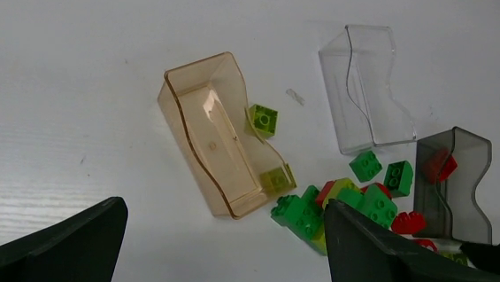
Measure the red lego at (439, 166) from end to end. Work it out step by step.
Real span ~ 5.4 cm
Opposite edges: (426, 179), (452, 155)
Span in the image = sqrt((452 - 426)**2 + (179 - 155)**2) = 35 px
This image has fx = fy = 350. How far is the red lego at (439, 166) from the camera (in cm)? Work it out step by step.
Depth = focal length * real span / span in the image = 350 * 5.4 / 35 = 54.0 cm
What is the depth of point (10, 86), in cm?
33.9
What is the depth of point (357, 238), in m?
0.102
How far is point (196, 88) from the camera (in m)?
0.406
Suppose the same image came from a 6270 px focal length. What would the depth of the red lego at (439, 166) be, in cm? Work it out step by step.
Depth = focal length * real span / span in the image = 6270 * 5.4 / 35 = 967.4 cm
